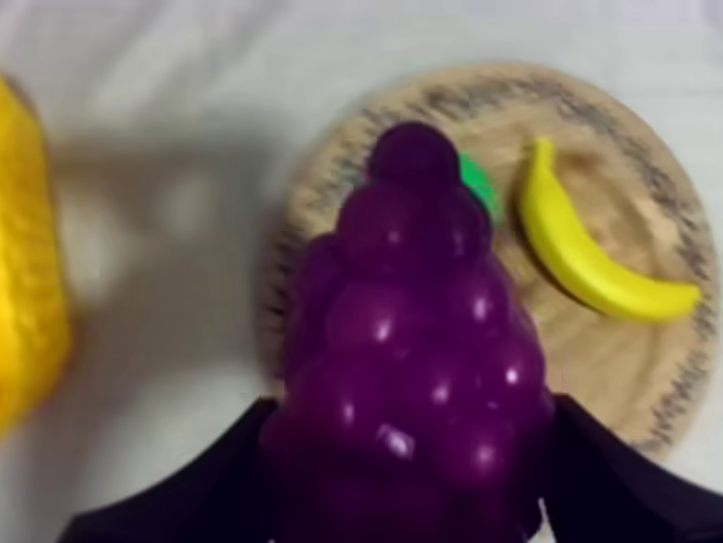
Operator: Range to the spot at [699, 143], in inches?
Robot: 14 inches
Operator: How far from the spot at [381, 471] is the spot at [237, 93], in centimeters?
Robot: 31 centimeters
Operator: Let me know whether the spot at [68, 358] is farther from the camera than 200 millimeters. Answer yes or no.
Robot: Yes
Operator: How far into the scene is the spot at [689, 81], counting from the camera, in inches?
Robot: 14 inches
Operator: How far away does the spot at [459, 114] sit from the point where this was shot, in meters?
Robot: 0.36 meters
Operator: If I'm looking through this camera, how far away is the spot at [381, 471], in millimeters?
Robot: 94 millimeters
